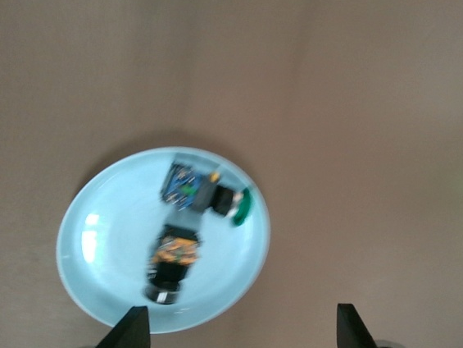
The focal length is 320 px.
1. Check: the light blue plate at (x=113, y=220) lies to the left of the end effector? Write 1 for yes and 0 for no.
1
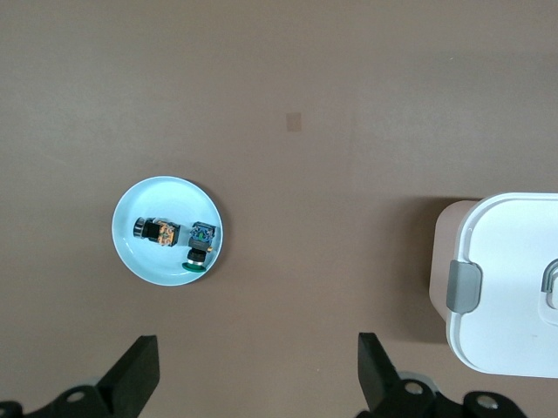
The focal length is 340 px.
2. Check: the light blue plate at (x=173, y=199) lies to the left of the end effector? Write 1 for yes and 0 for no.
1
